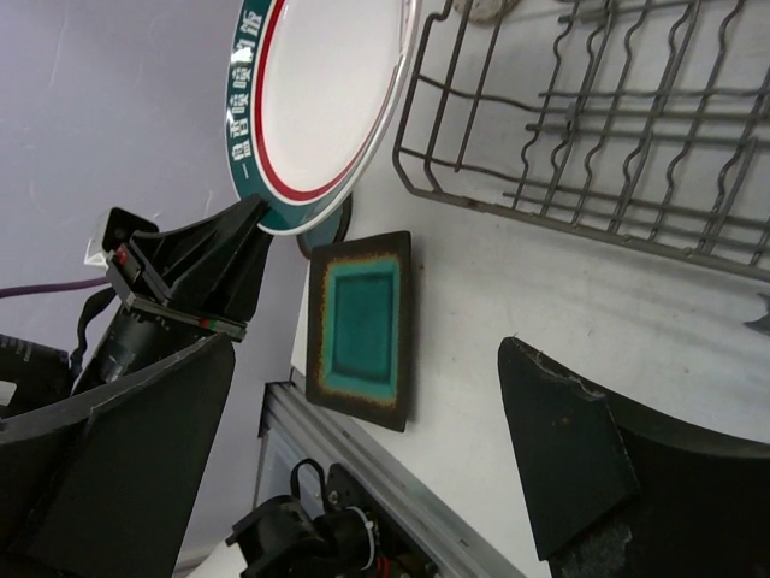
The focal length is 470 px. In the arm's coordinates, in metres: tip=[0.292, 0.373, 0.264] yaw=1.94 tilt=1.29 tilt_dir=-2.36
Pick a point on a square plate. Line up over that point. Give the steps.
Square plate: pixel (359, 324)
Going straight down, the gripper lands at: (693, 366)
Error right in the picture ≈ -0.351 m
Error up in the picture ≈ 0.059 m
Picture right, in the arm's axes = (cos(yaw), sin(yaw)) = (cos(1.94), sin(1.94)) = (-0.361, 0.933)
Picture up, in the arm's axes = (-sin(yaw), cos(yaw)) = (-0.933, -0.361)
Move = error right × picture right + error up × picture up = -0.351 × (-0.361, 0.933) + 0.059 × (-0.933, -0.361) = (0.072, -0.349) m
New position = tip + move = (0.292, 0.373) + (0.072, -0.349) = (0.364, 0.024) m
Length of the move = √(0.072² + (-0.349)²) = 0.356 m
Lined up before the move (within 0.02 m)? 0.356 ≥ 0.02, so no
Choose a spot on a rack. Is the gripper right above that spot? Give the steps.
Rack: pixel (608, 121)
Going straight down, the gripper lands at: (693, 366)
Error right in the picture ≈ -0.029 m
Error up in the picture ≈ 0.173 m
Picture right, in the arm's axes = (cos(yaw), sin(yaw)) = (cos(1.94), sin(1.94)) = (-0.361, 0.933)
Picture up, in the arm's axes = (-sin(yaw), cos(yaw)) = (-0.933, -0.361)
Move = error right × picture right + error up × picture up = -0.029 × (-0.361, 0.933) + 0.173 × (-0.933, -0.361) = (-0.151, -0.090) m
New position = tip + move = (0.292, 0.373) + (-0.151, -0.090) = (0.141, 0.283) m
Length of the move = √((-0.151)² + (-0.090)²) = 0.176 m
Lined up (within 0.02 m)? 0.176 ≥ 0.02, so no
